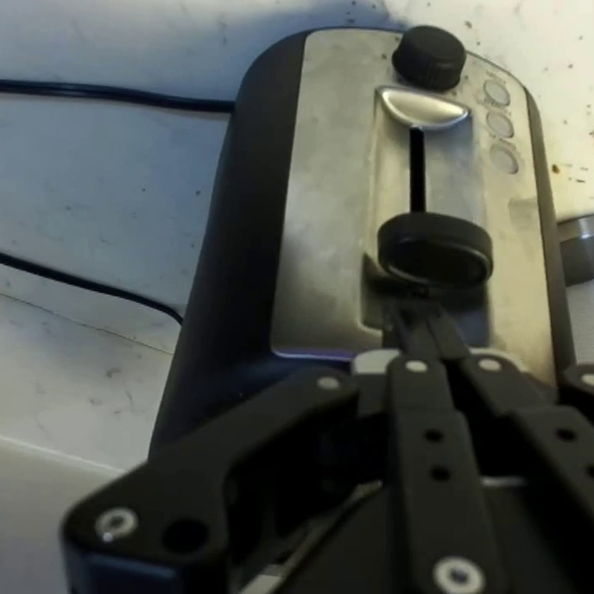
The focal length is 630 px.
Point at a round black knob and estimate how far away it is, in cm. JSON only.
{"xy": [430, 55], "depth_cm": 23.7}
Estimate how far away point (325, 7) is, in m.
0.279
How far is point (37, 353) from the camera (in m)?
0.479
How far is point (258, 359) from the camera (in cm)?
17.8
